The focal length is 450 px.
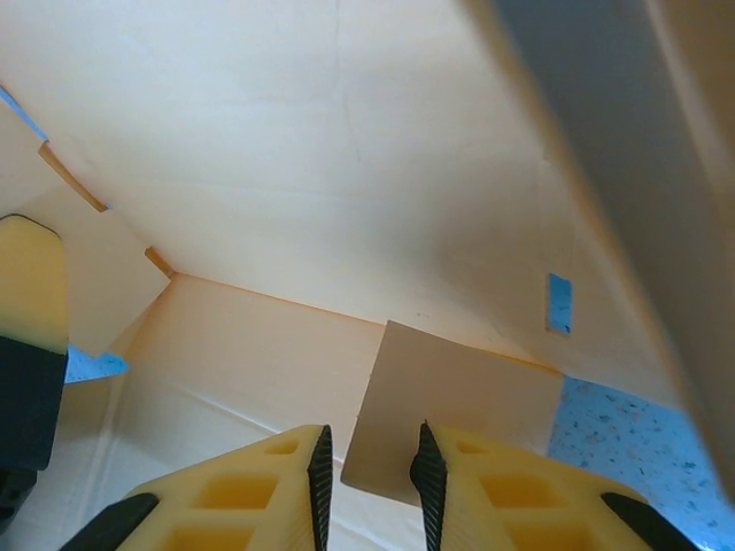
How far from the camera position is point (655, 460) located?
0.131 metres

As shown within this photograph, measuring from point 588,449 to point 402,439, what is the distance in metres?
0.075

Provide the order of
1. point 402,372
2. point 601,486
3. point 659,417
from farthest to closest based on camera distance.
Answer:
1. point 659,417
2. point 402,372
3. point 601,486

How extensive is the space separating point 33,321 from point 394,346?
0.319ft

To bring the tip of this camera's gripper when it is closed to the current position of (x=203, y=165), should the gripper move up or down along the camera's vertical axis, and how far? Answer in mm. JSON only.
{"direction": "up", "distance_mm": 62}

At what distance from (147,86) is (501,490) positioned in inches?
3.95

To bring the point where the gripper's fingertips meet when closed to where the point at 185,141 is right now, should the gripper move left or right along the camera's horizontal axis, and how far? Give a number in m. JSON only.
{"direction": "left", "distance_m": 0.043}

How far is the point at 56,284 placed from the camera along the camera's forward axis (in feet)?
0.429

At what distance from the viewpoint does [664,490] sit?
13.0 cm

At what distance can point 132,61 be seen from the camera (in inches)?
3.40

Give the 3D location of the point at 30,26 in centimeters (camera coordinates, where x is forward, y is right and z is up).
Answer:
(9.4, -7.1, 5.3)

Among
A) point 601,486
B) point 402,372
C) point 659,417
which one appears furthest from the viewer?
point 659,417

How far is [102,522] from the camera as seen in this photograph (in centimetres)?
5.6

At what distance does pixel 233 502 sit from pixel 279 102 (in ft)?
0.220

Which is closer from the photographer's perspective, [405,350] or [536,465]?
[536,465]

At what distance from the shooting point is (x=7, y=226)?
0.125 m

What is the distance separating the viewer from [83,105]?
107 millimetres

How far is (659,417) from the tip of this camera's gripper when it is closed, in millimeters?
91

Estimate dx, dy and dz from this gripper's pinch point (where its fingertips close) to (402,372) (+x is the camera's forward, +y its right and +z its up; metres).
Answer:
(0.014, 0.007, 0.013)

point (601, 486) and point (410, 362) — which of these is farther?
point (410, 362)

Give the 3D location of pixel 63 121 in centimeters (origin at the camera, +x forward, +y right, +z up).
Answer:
(11.8, -8.1, 4.2)

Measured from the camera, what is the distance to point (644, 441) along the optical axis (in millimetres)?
132

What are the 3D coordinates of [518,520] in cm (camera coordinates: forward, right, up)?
(5.6, 1.9, -3.0)

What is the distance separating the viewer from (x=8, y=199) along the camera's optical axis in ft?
0.423

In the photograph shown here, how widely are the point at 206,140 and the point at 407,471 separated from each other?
8.6 centimetres

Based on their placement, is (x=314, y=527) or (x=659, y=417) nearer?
(x=314, y=527)
